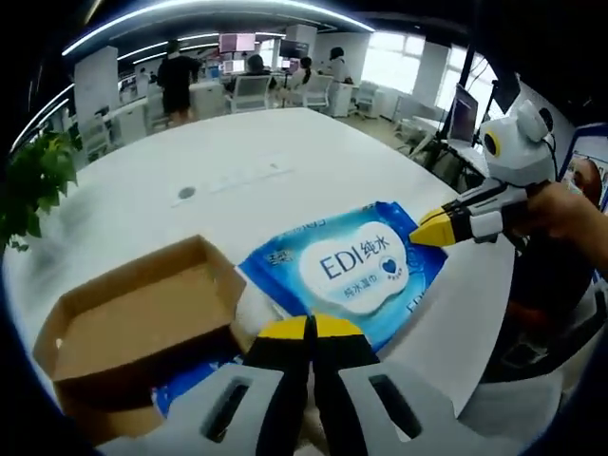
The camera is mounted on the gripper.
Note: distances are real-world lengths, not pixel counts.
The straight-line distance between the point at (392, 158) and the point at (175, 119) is 259.8 centimetres.
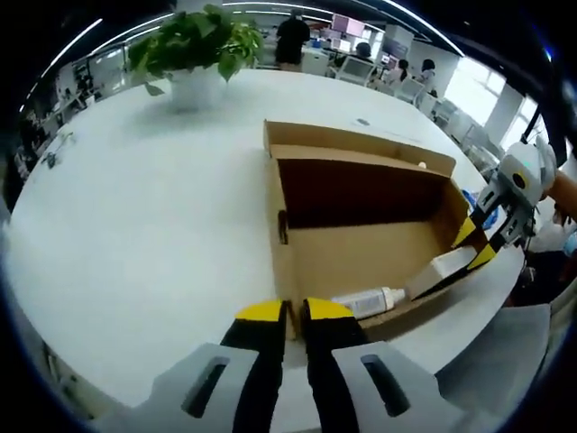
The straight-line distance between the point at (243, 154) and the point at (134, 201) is 20.3 centimetres.
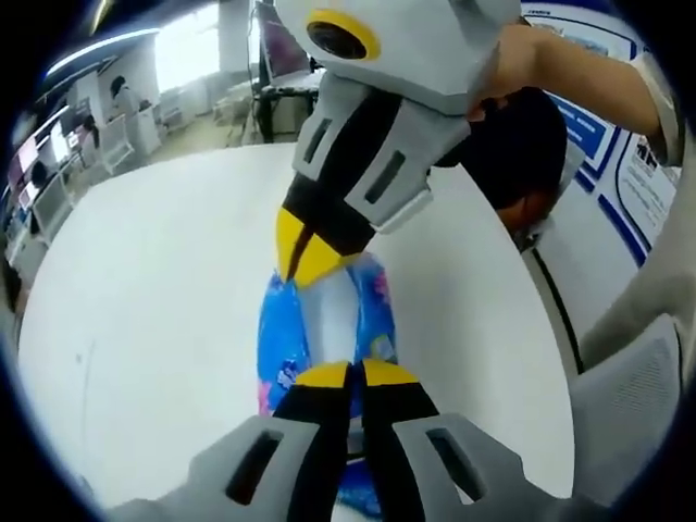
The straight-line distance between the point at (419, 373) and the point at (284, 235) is 14.7 centimetres.
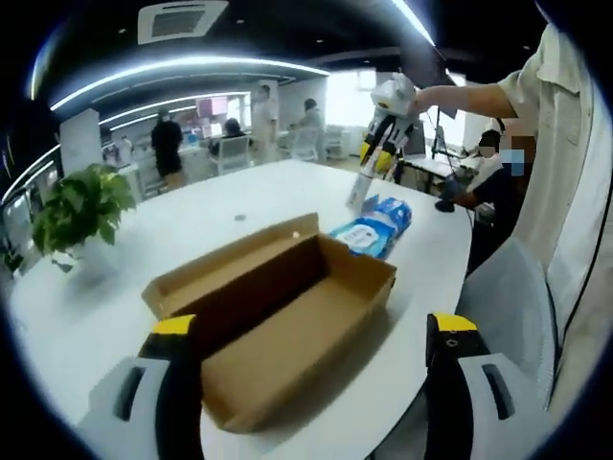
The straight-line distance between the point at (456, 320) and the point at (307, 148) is 324.8 centimetres.
